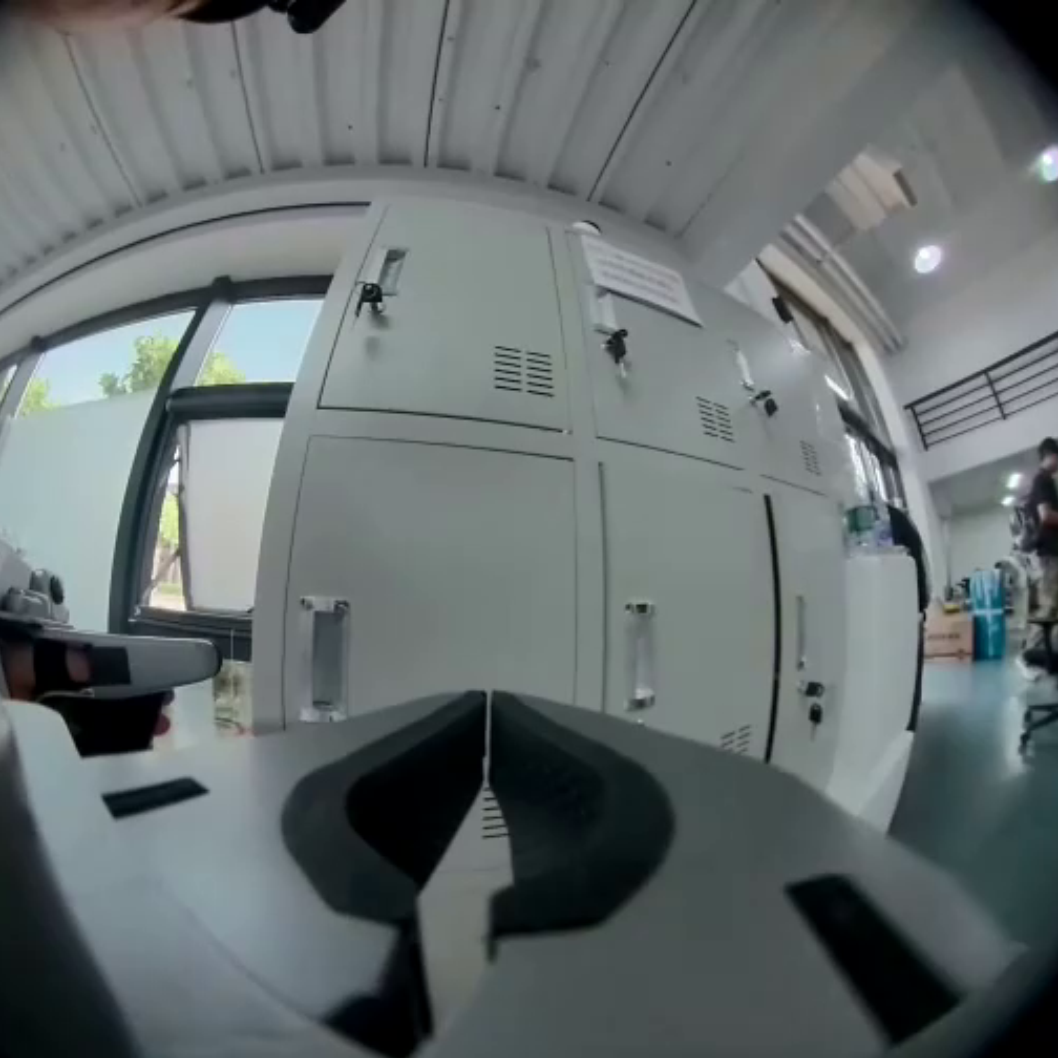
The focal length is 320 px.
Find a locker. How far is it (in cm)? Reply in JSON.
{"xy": [431, 565], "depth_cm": 26.9}
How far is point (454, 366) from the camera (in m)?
0.310
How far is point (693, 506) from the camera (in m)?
0.338
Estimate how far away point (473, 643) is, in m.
0.263
